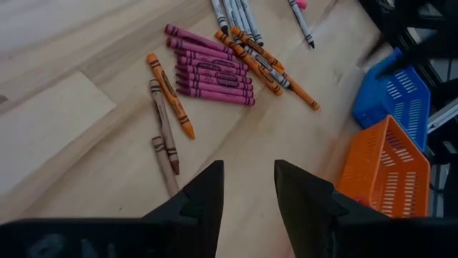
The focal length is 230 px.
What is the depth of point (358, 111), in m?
0.368
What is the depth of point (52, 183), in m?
0.166
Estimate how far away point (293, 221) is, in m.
0.083
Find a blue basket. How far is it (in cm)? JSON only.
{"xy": [393, 93], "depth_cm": 44.6}
